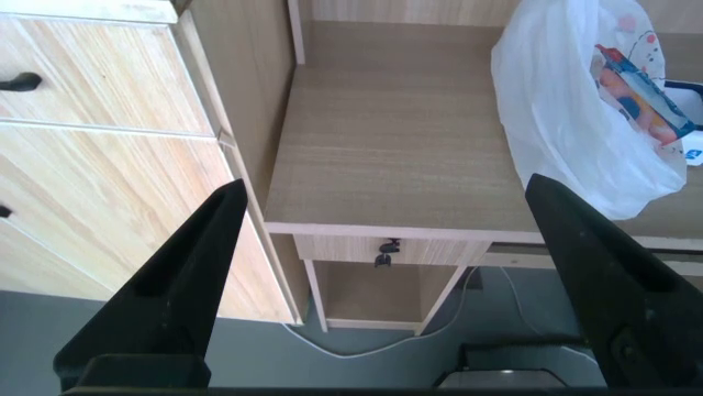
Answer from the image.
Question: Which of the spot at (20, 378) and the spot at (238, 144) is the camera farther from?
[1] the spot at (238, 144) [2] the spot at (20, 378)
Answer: [2] the spot at (20, 378)

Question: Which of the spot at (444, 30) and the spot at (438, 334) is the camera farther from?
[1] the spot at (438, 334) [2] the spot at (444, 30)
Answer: [1] the spot at (438, 334)

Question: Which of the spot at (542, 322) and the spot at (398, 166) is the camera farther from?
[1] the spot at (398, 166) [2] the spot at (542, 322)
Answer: [2] the spot at (542, 322)

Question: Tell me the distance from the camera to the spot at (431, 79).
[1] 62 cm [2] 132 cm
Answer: [1] 62 cm

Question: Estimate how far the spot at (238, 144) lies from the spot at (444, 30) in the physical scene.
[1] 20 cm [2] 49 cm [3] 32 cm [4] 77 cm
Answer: [2] 49 cm

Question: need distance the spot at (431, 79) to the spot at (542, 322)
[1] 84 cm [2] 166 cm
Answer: [1] 84 cm

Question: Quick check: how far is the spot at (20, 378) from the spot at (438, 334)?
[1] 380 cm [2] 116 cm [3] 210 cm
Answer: [2] 116 cm

